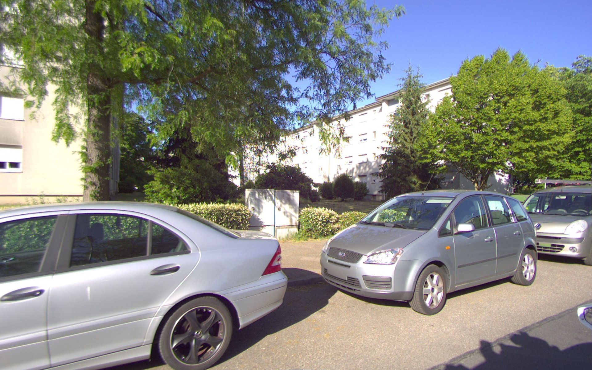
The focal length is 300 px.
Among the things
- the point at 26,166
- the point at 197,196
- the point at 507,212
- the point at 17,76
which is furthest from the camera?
the point at 26,166

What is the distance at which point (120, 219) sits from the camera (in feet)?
8.16

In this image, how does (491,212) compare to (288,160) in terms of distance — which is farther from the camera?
(288,160)

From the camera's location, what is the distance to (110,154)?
9907mm

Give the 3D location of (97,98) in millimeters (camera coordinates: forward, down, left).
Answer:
(7996, -2247, 5297)

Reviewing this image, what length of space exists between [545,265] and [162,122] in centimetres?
865

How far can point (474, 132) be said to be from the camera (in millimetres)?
22061

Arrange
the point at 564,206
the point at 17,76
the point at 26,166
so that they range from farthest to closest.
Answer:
the point at 26,166
the point at 564,206
the point at 17,76

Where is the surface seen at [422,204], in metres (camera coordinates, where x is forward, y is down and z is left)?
(5.74, 0.32, -2.35)

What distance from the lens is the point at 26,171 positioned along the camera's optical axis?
1683cm

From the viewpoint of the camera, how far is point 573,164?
22840 millimetres

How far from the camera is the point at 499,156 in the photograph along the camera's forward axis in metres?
17.6

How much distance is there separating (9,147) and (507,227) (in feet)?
74.5

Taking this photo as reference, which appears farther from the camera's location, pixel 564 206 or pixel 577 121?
pixel 577 121

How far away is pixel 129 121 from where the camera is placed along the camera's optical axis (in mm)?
16142

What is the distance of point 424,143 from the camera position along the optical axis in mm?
21307

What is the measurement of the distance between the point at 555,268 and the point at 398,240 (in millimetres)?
4918

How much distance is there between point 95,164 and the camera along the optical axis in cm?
949

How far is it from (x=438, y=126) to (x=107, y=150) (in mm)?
19367

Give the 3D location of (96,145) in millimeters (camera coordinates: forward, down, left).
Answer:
(9559, -1257, 6363)

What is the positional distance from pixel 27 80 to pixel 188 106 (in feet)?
8.33

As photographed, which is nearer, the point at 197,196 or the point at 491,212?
the point at 491,212

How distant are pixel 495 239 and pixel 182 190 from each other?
13611mm
